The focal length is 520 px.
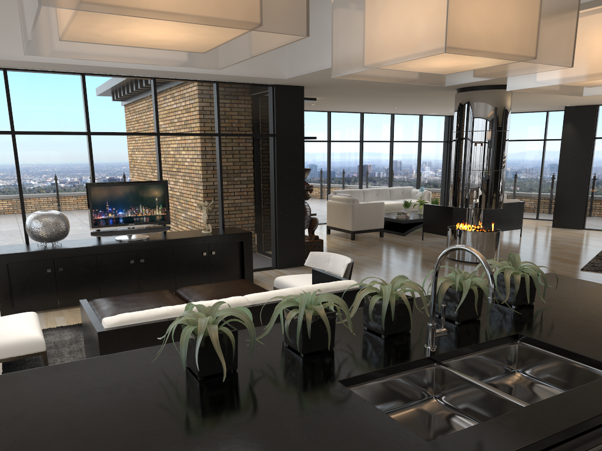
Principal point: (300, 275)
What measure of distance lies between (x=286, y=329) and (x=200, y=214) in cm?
580

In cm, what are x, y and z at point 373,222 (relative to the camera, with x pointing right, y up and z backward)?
(150, 109, -1083)

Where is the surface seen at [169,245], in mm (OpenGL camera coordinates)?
(-1644, 367, -6464)

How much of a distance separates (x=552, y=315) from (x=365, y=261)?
6317 millimetres

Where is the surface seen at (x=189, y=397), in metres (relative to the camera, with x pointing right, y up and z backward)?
(-0.34, -0.37, -1.57)

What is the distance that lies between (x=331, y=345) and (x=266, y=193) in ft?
20.1

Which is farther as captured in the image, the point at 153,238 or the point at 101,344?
the point at 153,238

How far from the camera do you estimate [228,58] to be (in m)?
1.53

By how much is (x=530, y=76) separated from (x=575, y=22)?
0.58 metres

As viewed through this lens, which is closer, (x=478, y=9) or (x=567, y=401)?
(x=478, y=9)

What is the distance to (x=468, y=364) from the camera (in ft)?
6.54

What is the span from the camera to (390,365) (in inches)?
70.9

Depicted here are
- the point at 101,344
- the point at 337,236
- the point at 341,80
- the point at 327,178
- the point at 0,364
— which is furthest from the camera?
the point at 327,178

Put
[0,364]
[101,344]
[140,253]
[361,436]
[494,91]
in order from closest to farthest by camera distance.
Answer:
[361,436] < [101,344] < [0,364] < [140,253] < [494,91]

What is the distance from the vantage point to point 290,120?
770cm

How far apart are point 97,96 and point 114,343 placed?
14.5ft

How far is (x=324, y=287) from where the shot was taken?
3.95 meters

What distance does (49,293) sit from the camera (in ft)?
19.6

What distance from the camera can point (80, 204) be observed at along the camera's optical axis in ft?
21.6

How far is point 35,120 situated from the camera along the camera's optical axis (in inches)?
243

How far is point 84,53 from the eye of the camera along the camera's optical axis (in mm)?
1417

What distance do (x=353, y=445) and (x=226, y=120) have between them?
6.65 metres

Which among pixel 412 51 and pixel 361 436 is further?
pixel 412 51
